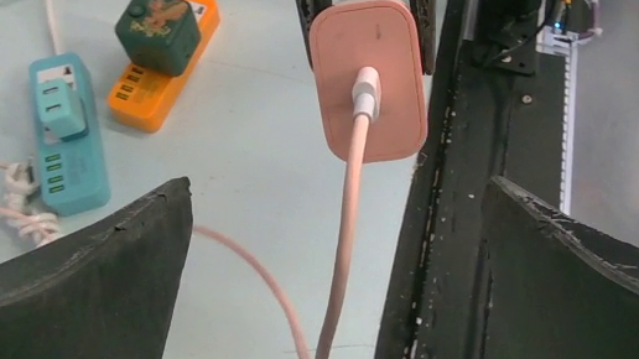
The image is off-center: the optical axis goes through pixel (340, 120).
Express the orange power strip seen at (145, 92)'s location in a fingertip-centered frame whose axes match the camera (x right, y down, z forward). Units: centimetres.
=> (-18.8, -4.7, 36.8)
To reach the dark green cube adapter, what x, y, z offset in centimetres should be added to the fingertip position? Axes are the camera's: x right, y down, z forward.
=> (-16.4, -10.0, 32.9)
